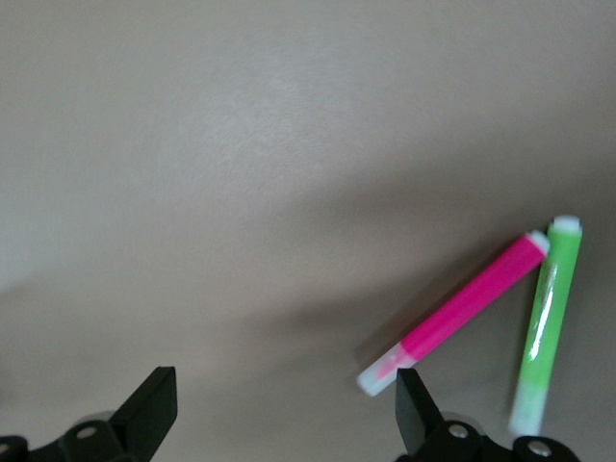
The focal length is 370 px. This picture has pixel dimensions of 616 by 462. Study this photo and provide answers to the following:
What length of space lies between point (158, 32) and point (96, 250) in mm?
135

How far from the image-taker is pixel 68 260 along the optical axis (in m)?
0.238

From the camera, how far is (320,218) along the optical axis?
21.2 centimetres

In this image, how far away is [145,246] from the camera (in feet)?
0.752

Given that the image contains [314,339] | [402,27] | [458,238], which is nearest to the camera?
[402,27]

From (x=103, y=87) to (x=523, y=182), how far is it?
0.236m

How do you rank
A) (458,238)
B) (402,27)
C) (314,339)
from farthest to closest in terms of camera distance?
1. (314,339)
2. (458,238)
3. (402,27)

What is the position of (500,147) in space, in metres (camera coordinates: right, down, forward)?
(0.098, -0.045, 0.192)

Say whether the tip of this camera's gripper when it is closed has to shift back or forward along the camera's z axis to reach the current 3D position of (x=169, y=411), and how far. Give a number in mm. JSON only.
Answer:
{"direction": "back", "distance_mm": 21}

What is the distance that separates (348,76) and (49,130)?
17.8 cm

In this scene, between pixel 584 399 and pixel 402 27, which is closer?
pixel 402 27

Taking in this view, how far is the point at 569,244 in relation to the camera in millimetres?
190

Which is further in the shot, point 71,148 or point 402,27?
point 71,148

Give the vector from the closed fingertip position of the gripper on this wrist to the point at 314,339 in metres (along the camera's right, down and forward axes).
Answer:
(0.012, 0.002, 0.065)

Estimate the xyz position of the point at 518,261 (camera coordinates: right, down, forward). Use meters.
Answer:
(0.108, 0.014, 0.193)

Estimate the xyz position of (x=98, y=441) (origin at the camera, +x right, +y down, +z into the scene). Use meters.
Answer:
(-0.057, 0.056, 0.100)

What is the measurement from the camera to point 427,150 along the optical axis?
0.645 feet

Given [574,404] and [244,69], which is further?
[574,404]

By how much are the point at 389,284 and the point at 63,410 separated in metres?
0.250

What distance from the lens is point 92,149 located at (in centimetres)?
21.9

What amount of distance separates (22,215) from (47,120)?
0.064m

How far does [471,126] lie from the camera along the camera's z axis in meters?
0.191

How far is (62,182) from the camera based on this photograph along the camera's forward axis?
226 mm

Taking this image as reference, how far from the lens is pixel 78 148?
0.220m

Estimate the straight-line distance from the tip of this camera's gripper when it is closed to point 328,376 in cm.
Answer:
7.8

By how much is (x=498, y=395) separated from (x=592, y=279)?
0.281 ft

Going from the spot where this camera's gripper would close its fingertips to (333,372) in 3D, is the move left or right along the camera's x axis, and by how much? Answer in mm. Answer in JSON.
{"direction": "right", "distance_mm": 24}
